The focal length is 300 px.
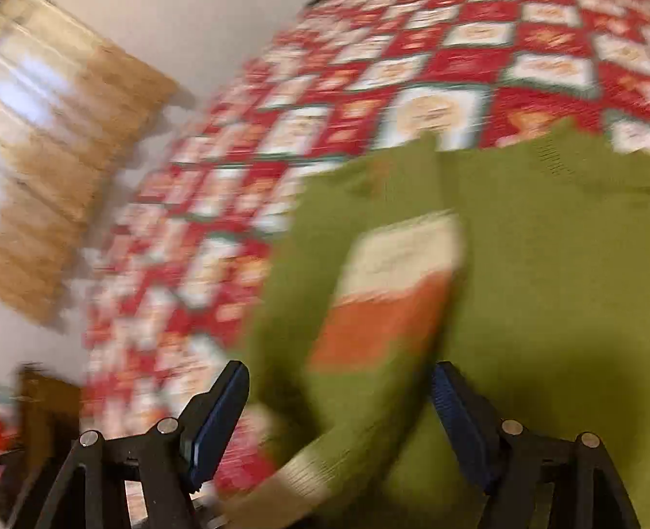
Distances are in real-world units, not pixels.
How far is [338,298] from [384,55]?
0.32 meters

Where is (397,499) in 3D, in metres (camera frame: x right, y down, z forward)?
(0.031, 0.100, 0.096)

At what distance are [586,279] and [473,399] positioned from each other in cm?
8.2

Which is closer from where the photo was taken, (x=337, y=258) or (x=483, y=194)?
(x=483, y=194)

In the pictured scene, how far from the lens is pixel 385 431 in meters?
0.11

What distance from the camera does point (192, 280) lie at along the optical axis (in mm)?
290

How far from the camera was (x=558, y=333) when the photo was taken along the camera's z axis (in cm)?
9.5

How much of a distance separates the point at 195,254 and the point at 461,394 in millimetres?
303

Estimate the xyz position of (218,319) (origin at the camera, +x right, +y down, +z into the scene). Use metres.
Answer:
(-0.089, 0.044, 0.235)

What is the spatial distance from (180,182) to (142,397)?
37.0 centimetres

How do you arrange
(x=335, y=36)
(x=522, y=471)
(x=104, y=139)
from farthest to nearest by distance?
(x=104, y=139) → (x=335, y=36) → (x=522, y=471)

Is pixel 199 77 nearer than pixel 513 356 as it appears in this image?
No

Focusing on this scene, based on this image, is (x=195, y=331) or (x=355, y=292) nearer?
(x=355, y=292)

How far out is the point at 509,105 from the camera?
0.17 metres

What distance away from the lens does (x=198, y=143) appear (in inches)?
21.32

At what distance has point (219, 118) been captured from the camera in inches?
21.36

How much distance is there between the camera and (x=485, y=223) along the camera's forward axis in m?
0.14

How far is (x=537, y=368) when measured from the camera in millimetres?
94

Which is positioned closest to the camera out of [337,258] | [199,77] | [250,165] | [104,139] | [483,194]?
[483,194]

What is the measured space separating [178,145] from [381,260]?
0.73 metres

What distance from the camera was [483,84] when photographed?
0.629 ft

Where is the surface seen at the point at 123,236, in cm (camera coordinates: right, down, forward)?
(-48.3, -7.6, 59.9)

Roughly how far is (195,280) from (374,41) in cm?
40.1
